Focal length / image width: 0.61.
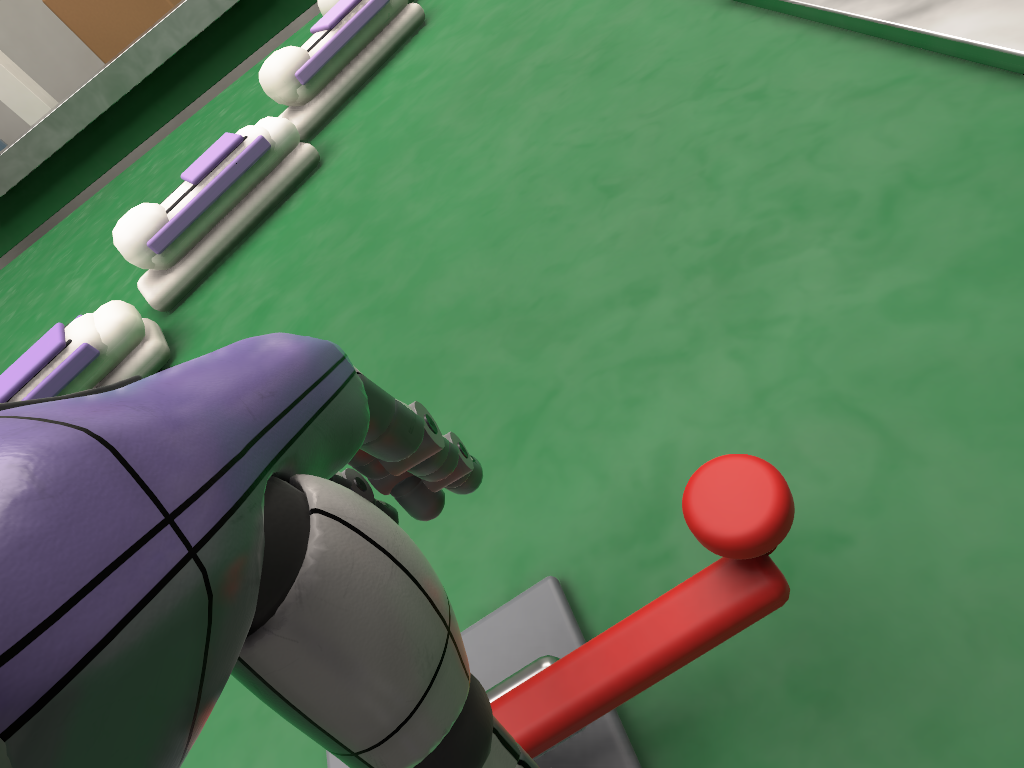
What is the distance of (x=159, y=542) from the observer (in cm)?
6.3

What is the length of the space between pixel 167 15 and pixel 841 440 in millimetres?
1625

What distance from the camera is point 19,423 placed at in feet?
0.213

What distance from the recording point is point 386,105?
31.11 inches

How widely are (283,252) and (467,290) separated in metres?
0.312

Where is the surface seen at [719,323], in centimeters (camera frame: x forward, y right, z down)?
(32.4, 10.6, -3.1)

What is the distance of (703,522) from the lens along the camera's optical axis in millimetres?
166

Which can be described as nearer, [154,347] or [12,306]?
[154,347]

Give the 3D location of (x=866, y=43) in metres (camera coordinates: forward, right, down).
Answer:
(0.396, 0.221, -0.212)

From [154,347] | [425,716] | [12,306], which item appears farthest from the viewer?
[12,306]

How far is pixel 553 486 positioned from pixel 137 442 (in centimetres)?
25.8

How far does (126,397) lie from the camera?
7.9 cm

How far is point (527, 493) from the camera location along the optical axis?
0.321m

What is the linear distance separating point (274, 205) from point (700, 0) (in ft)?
1.684

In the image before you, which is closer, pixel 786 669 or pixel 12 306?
pixel 786 669

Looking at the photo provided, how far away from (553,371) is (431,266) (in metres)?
0.185

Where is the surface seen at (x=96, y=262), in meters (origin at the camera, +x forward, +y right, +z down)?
(1.064, -0.695, -0.203)

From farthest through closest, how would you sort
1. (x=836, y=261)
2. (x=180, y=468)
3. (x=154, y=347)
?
(x=154, y=347) > (x=836, y=261) > (x=180, y=468)

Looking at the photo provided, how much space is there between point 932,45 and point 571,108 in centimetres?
26.5

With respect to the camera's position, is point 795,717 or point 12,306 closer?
point 795,717

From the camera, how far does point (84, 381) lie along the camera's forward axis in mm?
619

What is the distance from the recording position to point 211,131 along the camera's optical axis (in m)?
1.221

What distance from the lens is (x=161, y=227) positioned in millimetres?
709
